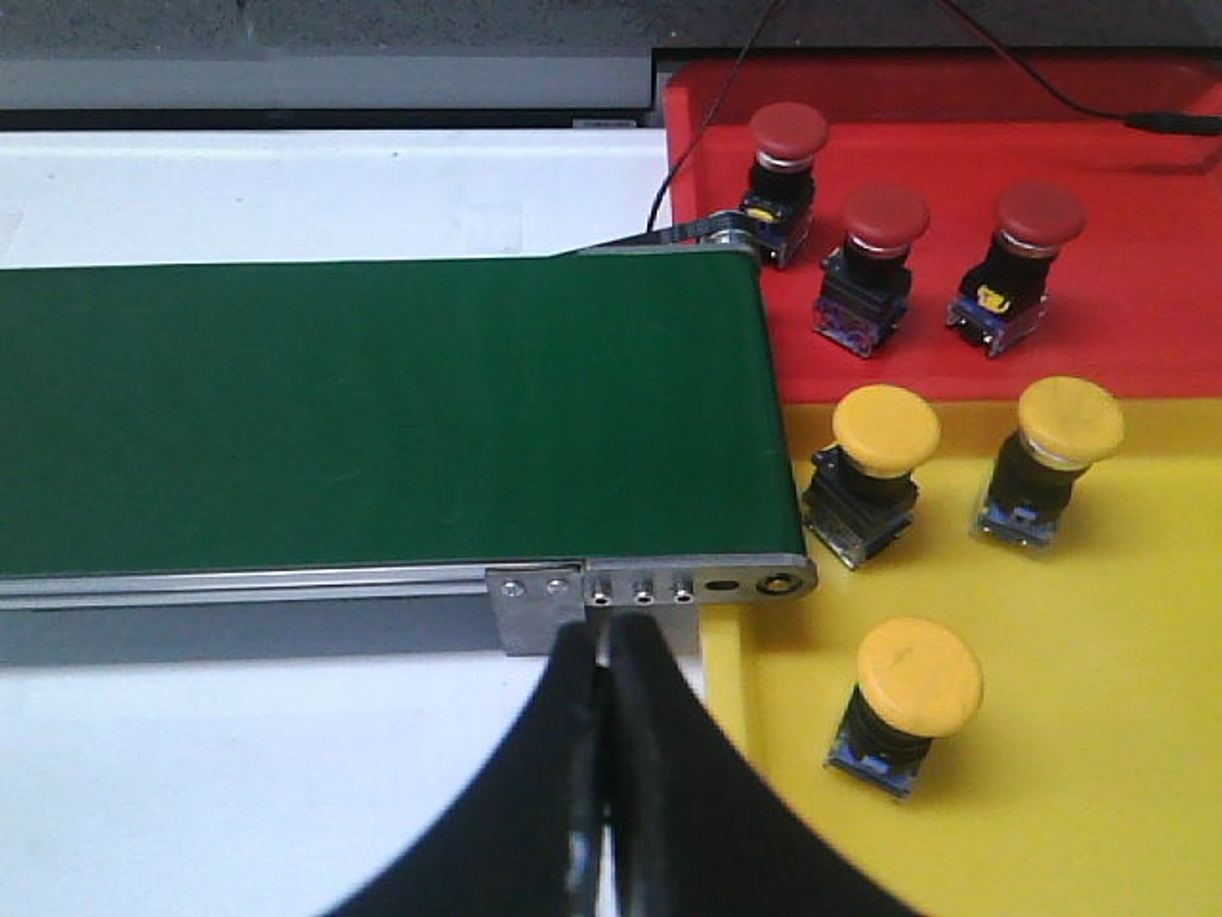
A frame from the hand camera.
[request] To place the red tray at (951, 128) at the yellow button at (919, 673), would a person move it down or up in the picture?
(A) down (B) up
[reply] (A) down
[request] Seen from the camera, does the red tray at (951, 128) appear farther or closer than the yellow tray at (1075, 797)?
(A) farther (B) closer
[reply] (A) farther
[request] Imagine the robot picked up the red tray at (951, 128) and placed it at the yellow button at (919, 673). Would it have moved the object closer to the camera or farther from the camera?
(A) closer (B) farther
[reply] (A) closer
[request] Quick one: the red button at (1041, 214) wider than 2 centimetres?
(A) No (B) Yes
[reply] (B) Yes
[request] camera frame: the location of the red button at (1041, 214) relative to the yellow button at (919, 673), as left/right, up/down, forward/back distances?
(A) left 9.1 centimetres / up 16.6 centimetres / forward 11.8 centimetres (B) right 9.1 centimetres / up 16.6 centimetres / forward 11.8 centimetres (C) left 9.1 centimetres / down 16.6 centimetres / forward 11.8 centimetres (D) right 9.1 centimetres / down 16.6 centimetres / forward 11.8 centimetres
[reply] (B) right 9.1 centimetres / up 16.6 centimetres / forward 11.8 centimetres
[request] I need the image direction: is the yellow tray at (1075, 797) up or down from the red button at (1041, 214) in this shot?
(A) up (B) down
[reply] (B) down
